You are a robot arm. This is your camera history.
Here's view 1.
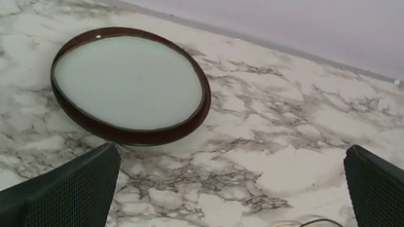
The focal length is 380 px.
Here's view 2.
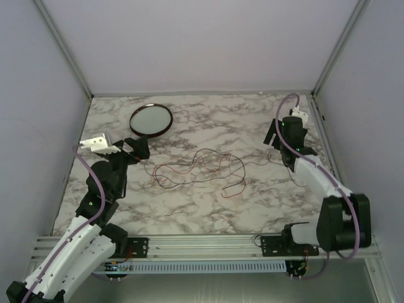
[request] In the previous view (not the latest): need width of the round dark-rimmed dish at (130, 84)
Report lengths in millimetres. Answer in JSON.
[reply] {"result_mm": 201}
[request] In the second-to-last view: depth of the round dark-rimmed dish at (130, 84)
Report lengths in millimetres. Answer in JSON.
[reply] {"result_mm": 492}
